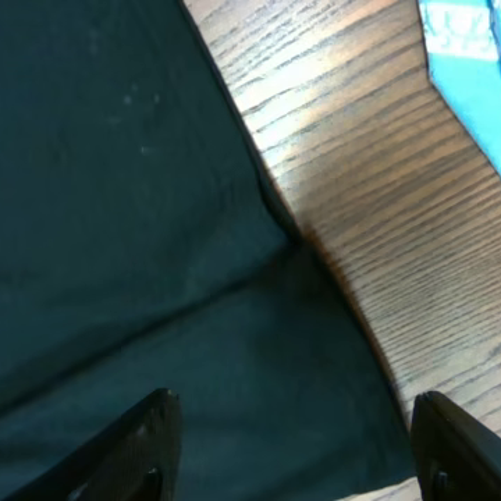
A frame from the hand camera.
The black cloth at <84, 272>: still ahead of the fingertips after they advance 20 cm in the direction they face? No.
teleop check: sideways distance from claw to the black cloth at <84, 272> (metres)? Just about 0.107 m left.
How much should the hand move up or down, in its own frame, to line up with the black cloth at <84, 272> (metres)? Move the gripper 0.033 m down.
